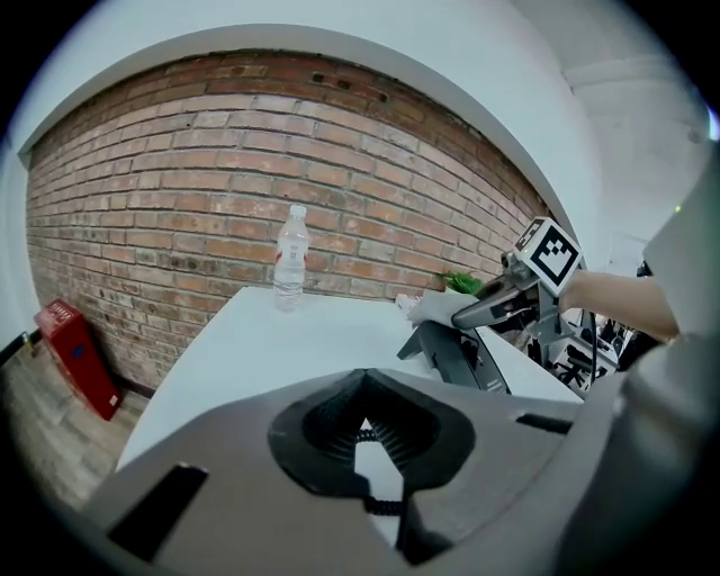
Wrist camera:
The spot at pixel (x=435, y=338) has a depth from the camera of 227 mm.
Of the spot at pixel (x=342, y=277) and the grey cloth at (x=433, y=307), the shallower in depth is the grey cloth at (x=433, y=307).
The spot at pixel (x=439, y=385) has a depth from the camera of 77 mm.
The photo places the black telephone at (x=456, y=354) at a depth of 214 mm.
